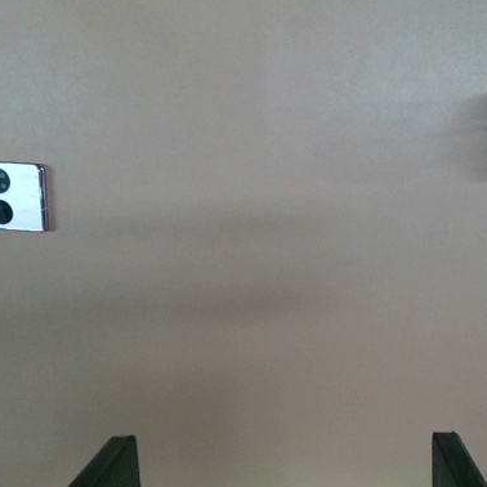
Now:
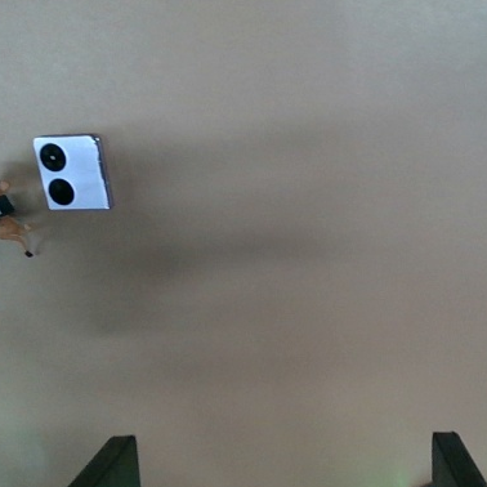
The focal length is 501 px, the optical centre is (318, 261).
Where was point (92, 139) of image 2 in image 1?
[36, 168]
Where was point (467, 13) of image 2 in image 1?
[361, 100]
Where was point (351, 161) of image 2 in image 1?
[262, 209]
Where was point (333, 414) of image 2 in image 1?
[232, 441]
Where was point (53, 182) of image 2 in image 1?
out of view
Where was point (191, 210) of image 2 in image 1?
[119, 239]
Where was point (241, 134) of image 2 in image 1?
[170, 177]
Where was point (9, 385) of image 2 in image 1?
out of view
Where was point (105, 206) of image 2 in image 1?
[39, 229]
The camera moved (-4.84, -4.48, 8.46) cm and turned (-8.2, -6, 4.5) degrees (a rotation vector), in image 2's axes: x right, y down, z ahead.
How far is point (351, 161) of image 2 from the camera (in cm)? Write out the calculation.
Match in image 1: (262, 209)
Lens distortion: small
With the camera's turn undone = (262, 209) rotated by (8.2, 6, -4.5) degrees = (307, 138)
Parallax in x = 307 − 351 = -44 px
Pixels from centre = 307 − 318 = -11 px
Depth = (focal length × move right − pixels from centre × move ahead) ÷ parallax = (501 × (-4.84) − (-11) × 8.46) ÷ (-44) = (-2424.84 − (-93.06)) ÷ (-44) = -2331.78 ÷ (-44) = 53.0 cm
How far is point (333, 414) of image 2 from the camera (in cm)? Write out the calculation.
Match in image 1: (232, 441)
Lens distortion: small
With the camera's turn undone = (232, 441) rotated by (8.2, 6, -4.5) degrees = (298, 366)
Parallax in y = 366 − 414 = -48 px
Pixels from centre = 366 − 261 = 105 px
Depth = (focal length × move down − pixels from centre × move ahead) ÷ parallax = (501 × (-4.48) − 105 × 8.46) ÷ (-48) = (-2244.48 − 888.3) ÷ (-48) = -3132.78 ÷ (-48) = 65.3 cm
